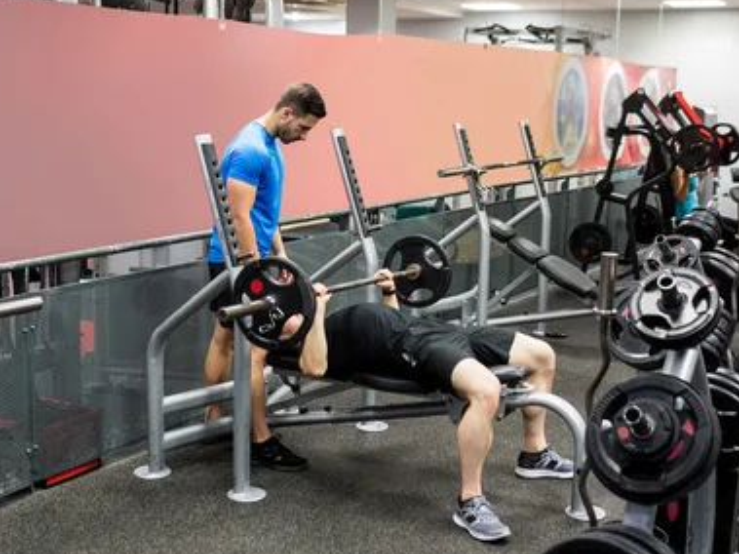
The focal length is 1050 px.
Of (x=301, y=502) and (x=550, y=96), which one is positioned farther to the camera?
(x=550, y=96)

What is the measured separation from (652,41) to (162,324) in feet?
29.4

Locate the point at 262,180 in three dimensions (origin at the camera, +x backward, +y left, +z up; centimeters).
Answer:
(-326, 33, 30)

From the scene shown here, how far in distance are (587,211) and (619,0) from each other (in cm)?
328

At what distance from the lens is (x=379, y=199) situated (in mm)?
4856

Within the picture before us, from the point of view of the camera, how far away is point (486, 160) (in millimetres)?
5957

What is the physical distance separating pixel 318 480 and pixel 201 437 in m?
0.41

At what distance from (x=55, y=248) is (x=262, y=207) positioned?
66 cm

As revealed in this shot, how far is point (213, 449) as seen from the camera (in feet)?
11.5

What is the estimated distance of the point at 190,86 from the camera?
3629 mm

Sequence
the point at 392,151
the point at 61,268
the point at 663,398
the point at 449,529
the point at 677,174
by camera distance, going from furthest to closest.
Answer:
the point at 677,174 > the point at 392,151 > the point at 61,268 > the point at 449,529 > the point at 663,398

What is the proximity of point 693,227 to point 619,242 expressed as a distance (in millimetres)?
2789

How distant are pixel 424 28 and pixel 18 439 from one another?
31.7 ft

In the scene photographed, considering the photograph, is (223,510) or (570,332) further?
(570,332)

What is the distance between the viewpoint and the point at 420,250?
3.79m

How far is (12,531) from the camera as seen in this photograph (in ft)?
9.12

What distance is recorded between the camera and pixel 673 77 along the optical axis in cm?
982

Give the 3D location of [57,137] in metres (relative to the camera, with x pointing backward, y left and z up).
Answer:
(-3.09, 0.93, 0.42)

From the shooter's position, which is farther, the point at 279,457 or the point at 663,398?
the point at 279,457

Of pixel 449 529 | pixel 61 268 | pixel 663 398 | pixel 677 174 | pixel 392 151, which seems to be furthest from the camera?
pixel 677 174

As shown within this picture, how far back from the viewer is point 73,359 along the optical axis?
3.14 meters

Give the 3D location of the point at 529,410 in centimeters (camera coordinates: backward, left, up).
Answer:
(-326, -49, -41)

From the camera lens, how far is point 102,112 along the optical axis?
10.7 feet
